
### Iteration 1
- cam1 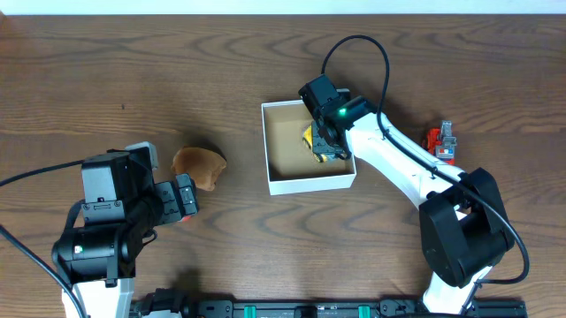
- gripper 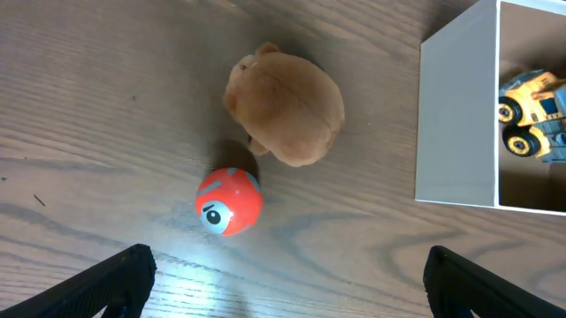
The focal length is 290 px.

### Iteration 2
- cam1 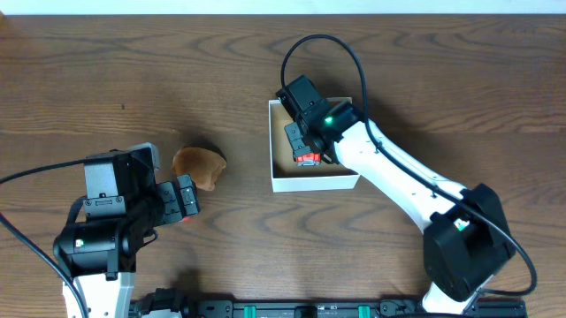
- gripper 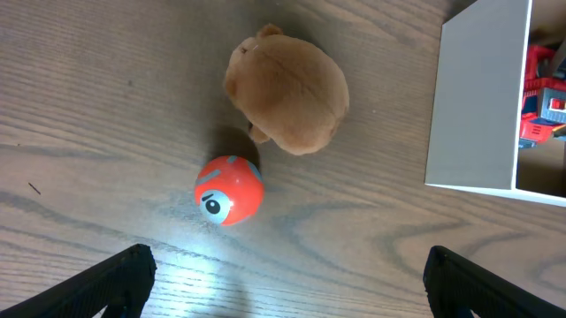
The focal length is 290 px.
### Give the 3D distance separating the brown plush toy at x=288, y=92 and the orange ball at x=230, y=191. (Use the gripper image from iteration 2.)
About 8.6 cm apart.

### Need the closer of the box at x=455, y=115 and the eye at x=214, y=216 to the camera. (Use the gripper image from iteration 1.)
The eye sits closer.

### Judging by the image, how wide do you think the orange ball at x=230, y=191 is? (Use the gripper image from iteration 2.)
The orange ball at x=230, y=191: about 5.6 cm.

